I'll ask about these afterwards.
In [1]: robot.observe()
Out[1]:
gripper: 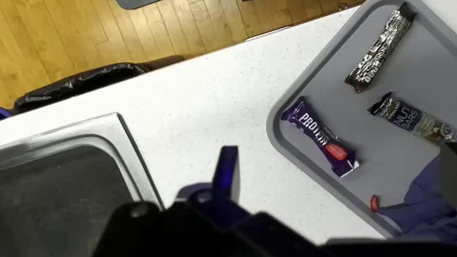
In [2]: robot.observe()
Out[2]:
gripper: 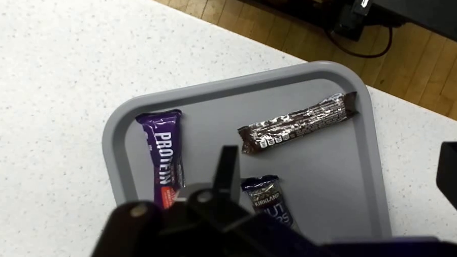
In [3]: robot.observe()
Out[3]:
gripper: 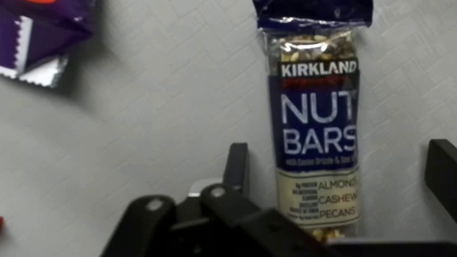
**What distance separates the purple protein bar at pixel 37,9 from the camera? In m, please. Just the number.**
0.134

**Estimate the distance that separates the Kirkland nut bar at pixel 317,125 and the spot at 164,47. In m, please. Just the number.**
0.072

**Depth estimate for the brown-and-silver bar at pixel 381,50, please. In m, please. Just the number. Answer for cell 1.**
0.504

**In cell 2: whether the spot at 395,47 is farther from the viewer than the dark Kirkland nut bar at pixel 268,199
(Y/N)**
Y

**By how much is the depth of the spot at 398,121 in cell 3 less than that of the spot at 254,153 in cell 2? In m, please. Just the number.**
0.275

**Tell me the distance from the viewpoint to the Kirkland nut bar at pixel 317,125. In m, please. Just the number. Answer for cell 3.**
0.144

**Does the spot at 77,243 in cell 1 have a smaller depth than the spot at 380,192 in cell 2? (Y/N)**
N

